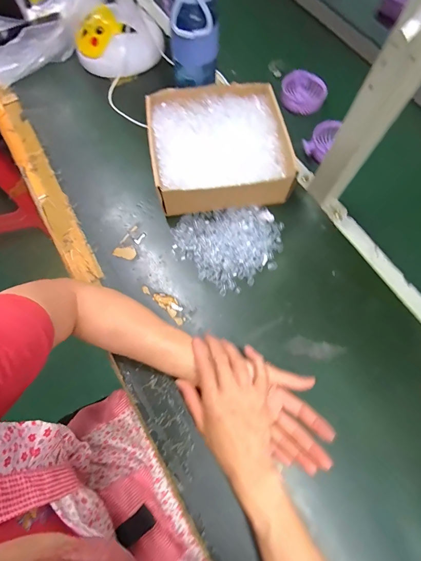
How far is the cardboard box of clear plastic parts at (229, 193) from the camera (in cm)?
47.8
